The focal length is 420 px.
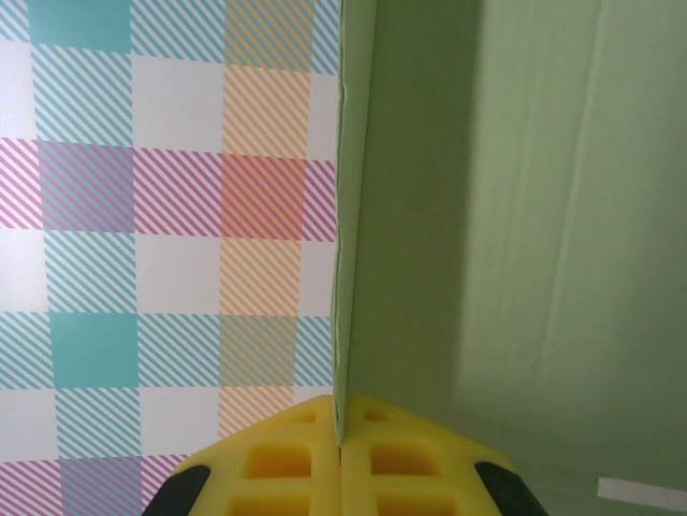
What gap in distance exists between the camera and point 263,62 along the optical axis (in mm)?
423

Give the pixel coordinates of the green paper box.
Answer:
[515,215]

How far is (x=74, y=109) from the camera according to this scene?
0.41 metres

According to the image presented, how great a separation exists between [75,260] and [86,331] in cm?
7.8

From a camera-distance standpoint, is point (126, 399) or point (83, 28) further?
point (126, 399)

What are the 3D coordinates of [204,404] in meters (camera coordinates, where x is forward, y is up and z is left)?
(0.488, -0.169, 0.155)

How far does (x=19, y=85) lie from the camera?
0.40 metres

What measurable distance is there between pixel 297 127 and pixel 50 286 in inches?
12.13

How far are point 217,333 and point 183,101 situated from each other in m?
0.25

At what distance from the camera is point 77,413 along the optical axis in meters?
0.47

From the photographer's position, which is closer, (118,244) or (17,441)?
(118,244)

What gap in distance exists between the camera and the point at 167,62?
41.2 cm

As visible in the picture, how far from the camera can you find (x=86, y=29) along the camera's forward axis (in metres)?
0.40

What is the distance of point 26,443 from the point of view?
0.47 meters

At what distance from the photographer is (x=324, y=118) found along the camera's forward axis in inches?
17.40

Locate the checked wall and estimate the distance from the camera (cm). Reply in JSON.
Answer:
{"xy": [162, 215], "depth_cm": 44.0}

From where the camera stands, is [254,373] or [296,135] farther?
[254,373]

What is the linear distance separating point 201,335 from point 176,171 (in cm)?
18.1

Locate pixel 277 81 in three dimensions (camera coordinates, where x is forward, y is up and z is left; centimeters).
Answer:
(42.9, 18.2, 6.1)
